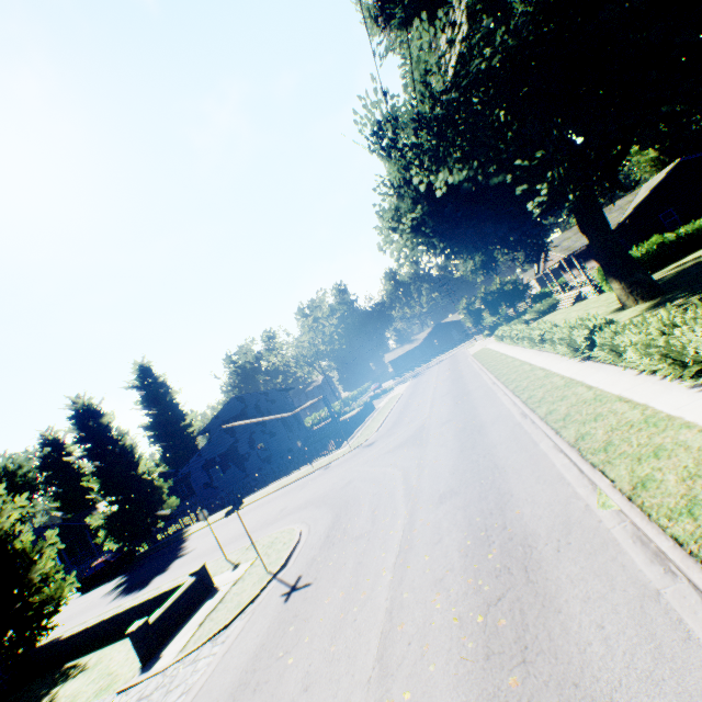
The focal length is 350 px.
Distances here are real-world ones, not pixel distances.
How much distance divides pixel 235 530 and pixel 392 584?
15.7m

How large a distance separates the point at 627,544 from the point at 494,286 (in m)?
52.6

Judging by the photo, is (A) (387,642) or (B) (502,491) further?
(B) (502,491)

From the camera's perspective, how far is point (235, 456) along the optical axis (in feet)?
116

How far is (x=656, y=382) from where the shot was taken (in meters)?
9.04

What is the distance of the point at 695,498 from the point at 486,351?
32177 millimetres

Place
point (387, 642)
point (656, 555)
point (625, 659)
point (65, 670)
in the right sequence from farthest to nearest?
point (65, 670), point (387, 642), point (656, 555), point (625, 659)

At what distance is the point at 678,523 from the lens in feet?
15.5

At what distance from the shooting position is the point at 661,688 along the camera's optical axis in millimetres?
3295

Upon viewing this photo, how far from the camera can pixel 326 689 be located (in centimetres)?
540

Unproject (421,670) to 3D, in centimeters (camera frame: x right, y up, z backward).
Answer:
(97, -440, -483)

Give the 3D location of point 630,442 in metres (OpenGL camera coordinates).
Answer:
(5.66, -1.86, -7.12)

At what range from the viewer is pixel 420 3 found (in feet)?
50.6

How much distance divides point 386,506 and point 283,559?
373 cm

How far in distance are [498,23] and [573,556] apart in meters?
15.2

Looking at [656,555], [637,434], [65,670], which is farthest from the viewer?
[65,670]

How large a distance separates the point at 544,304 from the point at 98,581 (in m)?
49.2

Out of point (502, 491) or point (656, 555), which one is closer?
point (656, 555)

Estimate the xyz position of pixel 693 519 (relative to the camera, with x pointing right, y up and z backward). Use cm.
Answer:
(456, -224, -467)

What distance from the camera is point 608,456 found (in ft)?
23.2

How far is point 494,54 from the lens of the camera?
12.1m

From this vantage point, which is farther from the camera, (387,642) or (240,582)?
(240,582)

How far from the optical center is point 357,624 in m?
6.46
